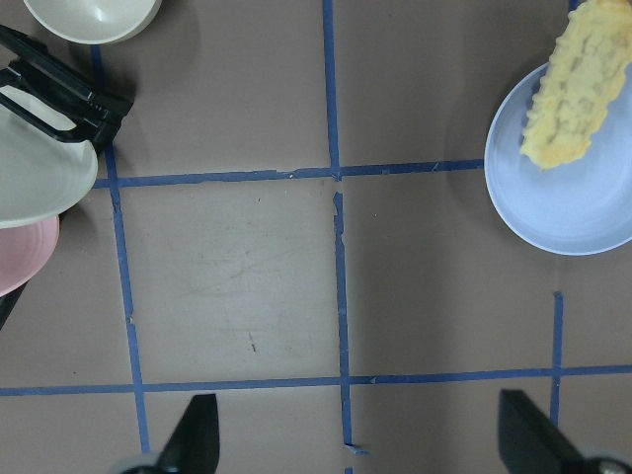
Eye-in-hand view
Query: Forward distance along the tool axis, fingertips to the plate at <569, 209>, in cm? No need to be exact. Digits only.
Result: 34
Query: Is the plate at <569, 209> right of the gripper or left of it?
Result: right
